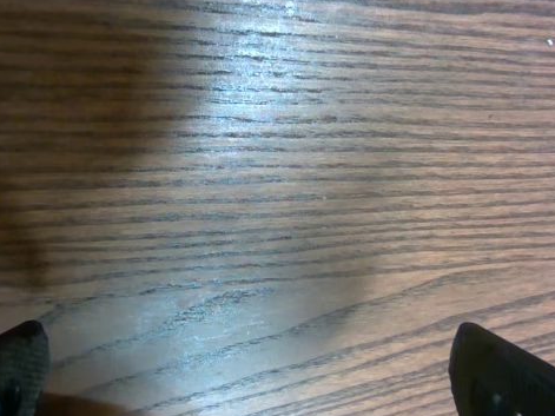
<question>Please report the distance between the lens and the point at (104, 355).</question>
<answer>11.4 cm</answer>
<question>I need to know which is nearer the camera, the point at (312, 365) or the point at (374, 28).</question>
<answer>the point at (374, 28)</answer>
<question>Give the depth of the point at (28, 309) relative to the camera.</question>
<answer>10.2 cm</answer>
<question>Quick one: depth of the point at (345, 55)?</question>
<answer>10.3 cm</answer>
